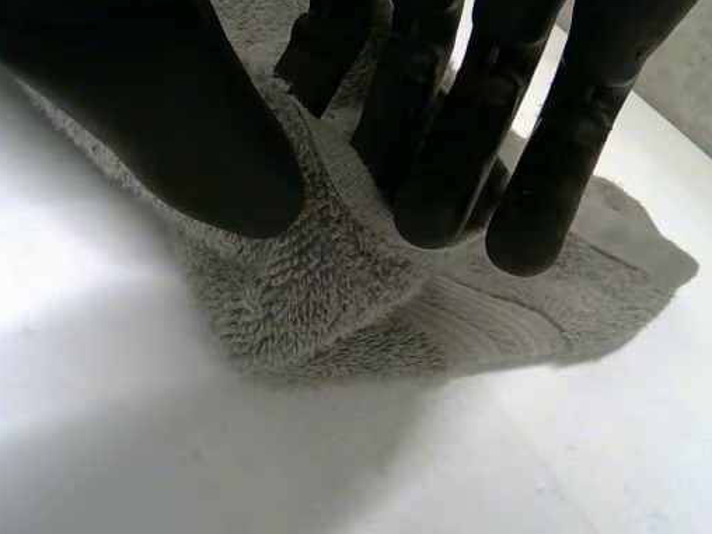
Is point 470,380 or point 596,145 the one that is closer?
point 596,145

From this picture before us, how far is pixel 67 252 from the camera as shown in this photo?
15.1cm

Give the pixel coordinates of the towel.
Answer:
(328, 281)

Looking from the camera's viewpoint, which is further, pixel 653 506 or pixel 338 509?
pixel 653 506

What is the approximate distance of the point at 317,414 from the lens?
0.16m

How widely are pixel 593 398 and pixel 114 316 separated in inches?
7.06

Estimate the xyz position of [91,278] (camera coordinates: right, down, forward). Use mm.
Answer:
(-72, 3, 149)

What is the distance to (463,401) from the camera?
0.19m

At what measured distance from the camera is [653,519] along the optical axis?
19.4cm

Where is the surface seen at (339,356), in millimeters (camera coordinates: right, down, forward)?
(-5, 27, 170)

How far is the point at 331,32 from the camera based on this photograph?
0.467 ft

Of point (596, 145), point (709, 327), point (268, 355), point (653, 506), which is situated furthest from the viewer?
point (709, 327)

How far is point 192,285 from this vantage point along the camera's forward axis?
0.521 feet

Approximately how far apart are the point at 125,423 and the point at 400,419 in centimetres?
7.8

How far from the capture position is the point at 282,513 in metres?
0.13

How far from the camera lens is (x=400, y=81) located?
135 millimetres

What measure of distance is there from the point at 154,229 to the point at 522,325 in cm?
13.4

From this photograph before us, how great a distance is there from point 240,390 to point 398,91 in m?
0.09
